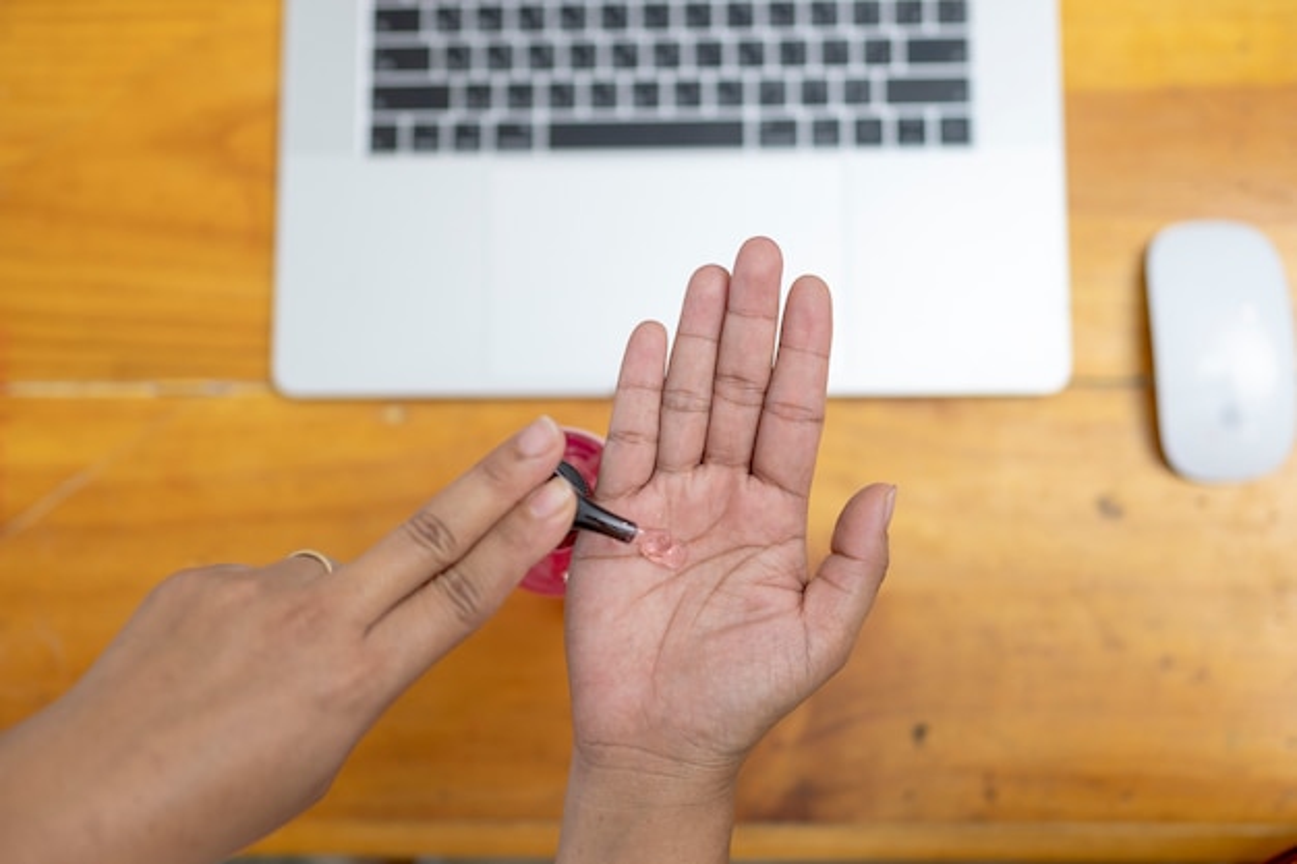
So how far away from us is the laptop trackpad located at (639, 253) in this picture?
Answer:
Around 747 millimetres.
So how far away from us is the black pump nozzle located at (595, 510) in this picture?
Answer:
Around 633 millimetres.
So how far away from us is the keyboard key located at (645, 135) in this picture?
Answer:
Around 751 millimetres.
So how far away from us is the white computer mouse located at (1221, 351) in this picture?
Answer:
Around 721 millimetres.
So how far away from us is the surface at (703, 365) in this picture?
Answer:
Around 665 millimetres.
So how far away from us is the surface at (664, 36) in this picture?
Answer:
Around 753 millimetres.
